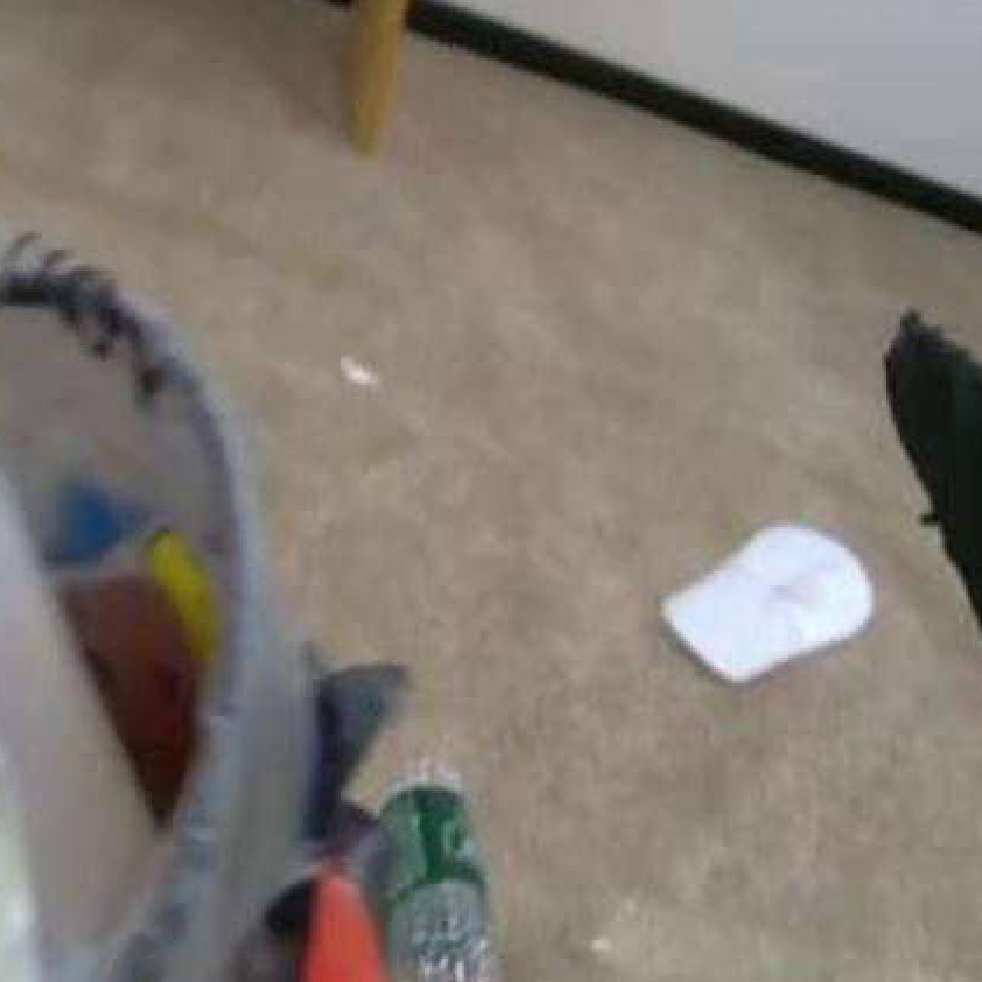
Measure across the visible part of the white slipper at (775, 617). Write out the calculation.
Real size ≈ 10.1 cm
Edges: (743, 552), (796, 658)
Size in the image = √((796 - 743)² + (658 - 552)²) = 119 px
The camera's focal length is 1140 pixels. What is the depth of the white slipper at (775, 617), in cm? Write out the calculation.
Depth = focal length · real size / size in the image = 1140 · 10.1 / 119 = 96.8 cm
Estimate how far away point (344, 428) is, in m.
1.046
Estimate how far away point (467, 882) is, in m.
0.645
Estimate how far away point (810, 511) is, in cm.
116.8
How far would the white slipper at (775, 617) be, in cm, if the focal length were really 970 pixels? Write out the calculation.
Depth = focal length · real size / size in the image = 970 · 10.1 / 119 = 82.3 cm
